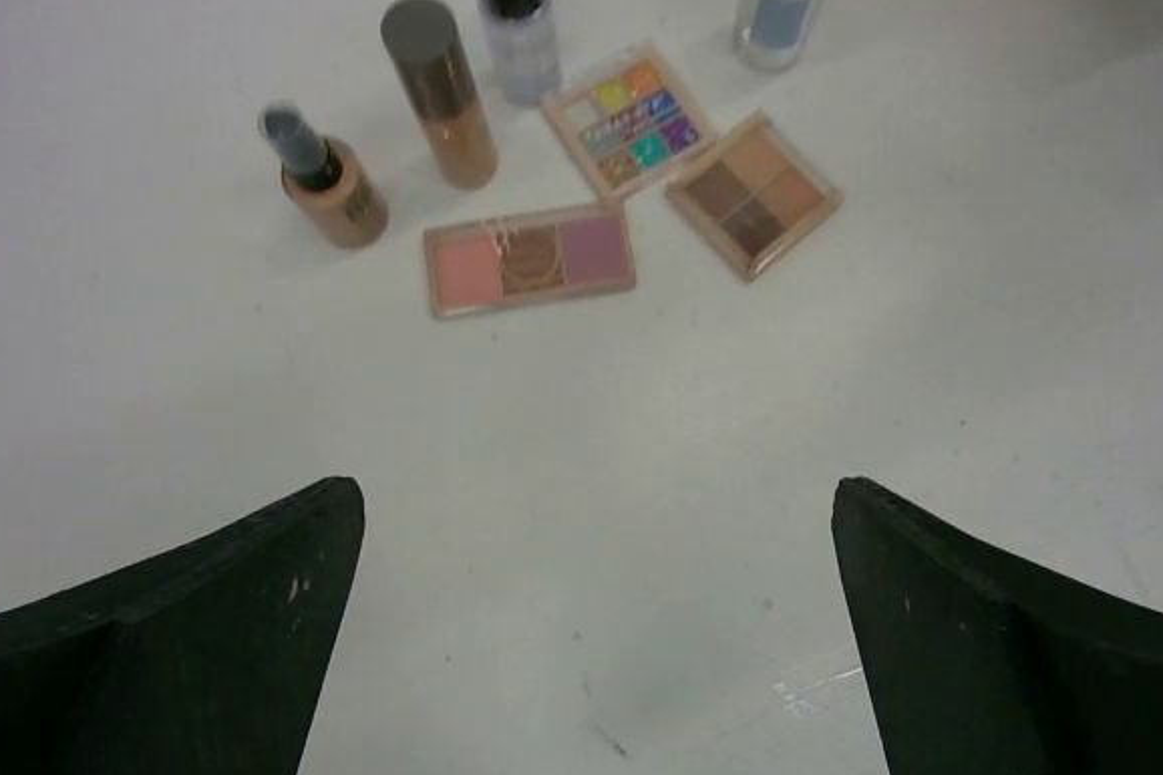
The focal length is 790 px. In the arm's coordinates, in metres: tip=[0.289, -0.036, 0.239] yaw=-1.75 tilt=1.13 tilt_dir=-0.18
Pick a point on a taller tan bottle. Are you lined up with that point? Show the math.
Taller tan bottle: pixel (421, 33)
Where the gripper would land if lowered straight down: (613, 561)
Gap right in the picture ~ -0.075 m
Gap up in the picture ~ 0.196 m
Picture right, in the arm's axes = (cos(yaw), sin(yaw)) = (cos(-1.75), sin(-1.75)) = (-0.178, -0.984)
Picture up, in the arm's axes = (-sin(yaw), cos(yaw)) = (0.984, -0.178)
Move = gap right * picture right + gap up * picture up = -0.075 * (-0.178, -0.984) + 0.196 * (0.984, -0.178) = (0.206, 0.039) m
Goal = tip + move = (0.289, -0.036) + (0.206, 0.039) = (0.495, 0.003) m
Distance to move = sqrt(0.206**2 + 0.039**2) = 0.210 m
Lined up (within 0.02 m)? 0.210 >= 0.02, so no
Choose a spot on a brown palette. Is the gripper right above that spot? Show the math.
Brown palette: pixel (751, 194)
Where the gripper would land if lowered straight down: (613, 561)
Gap right in the picture ~ 0.071 m
Gap up in the picture ~ 0.188 m
Picture right, in the arm's axes = (cos(yaw), sin(yaw)) = (cos(-1.75), sin(-1.75)) = (-0.178, -0.984)
Picture up, in the arm's axes = (-sin(yaw), cos(yaw)) = (0.984, -0.178)
Move = gap right * picture right + gap up * picture up = 0.071 * (-0.178, -0.984) + 0.188 * (0.984, -0.178) = (0.172, -0.103) m
Goal = tip + move = (0.289, -0.036) + (0.172, -0.103) = (0.461, -0.139) m
Distance to move = sqrt(0.172**2 + (-0.103)**2) = 0.200 m
Lined up (within 0.02 m)? 0.200 >= 0.02, so no
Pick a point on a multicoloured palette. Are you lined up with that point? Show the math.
Multicoloured palette: pixel (630, 123)
Where the gripper would land if lowered straight down: (613, 561)
Gap right in the picture ~ 0.008 m
Gap up in the picture ~ 0.227 m
Picture right, in the arm's axes = (cos(yaw), sin(yaw)) = (cos(-1.75), sin(-1.75)) = (-0.178, -0.984)
Picture up, in the arm's axes = (-sin(yaw), cos(yaw)) = (0.984, -0.178)
Move = gap right * picture right + gap up * picture up = 0.008 * (-0.178, -0.984) + 0.227 * (0.984, -0.178) = (0.222, -0.048) m
Goal = tip + move = (0.289, -0.036) + (0.222, -0.048) = (0.511, -0.084) m
Distance to move = sqrt(0.222**2 + (-0.048)**2) = 0.227 m
Lined up (within 0.02 m)? 0.227 >= 0.02, so no
